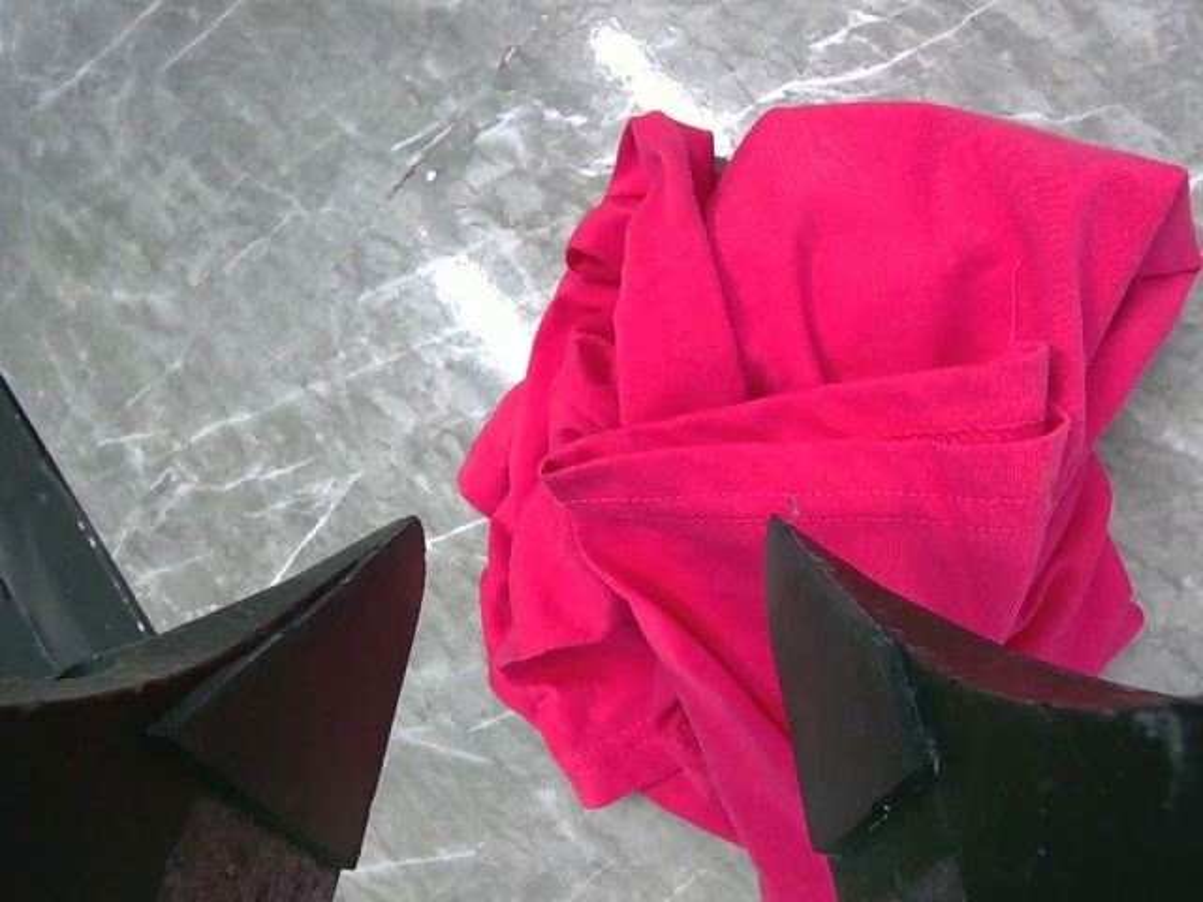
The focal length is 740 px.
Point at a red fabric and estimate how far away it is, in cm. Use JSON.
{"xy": [874, 337], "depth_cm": 18.7}
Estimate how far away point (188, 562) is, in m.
0.35
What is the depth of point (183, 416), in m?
0.35
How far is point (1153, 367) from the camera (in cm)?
21.6
